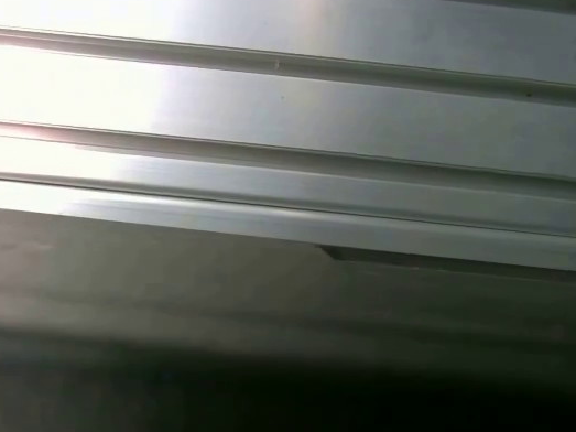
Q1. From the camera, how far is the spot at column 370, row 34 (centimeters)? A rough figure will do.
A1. 19

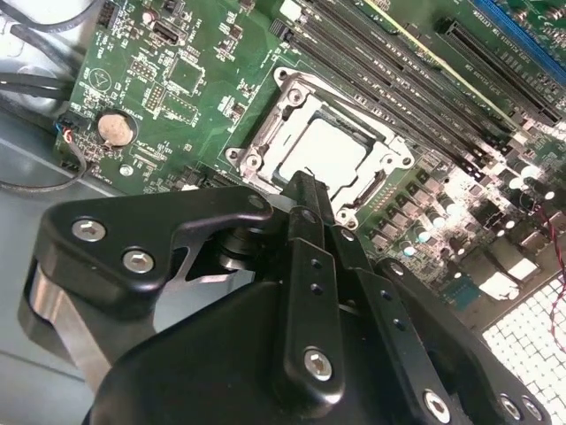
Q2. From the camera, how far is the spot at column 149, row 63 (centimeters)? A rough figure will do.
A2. 19

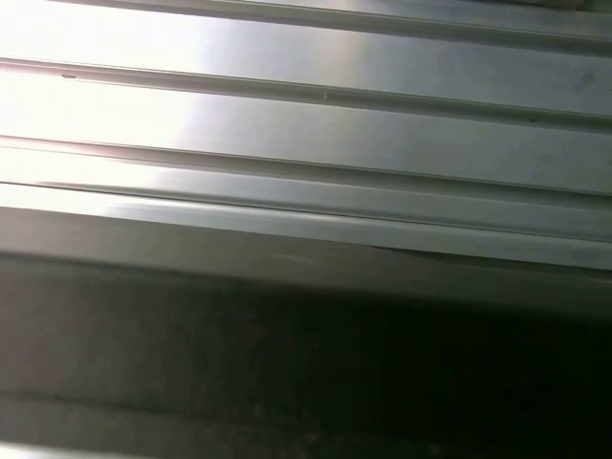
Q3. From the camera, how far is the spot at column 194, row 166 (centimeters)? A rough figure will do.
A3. 21

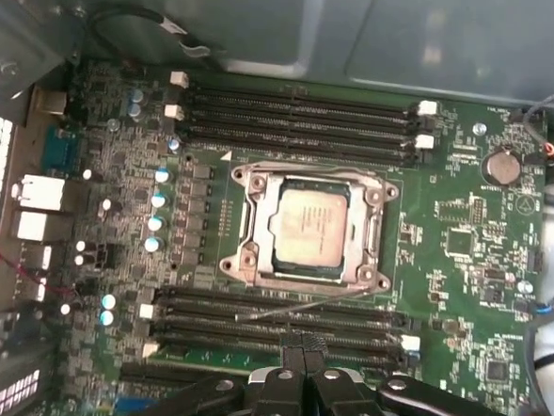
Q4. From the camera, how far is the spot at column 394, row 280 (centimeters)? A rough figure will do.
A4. 23

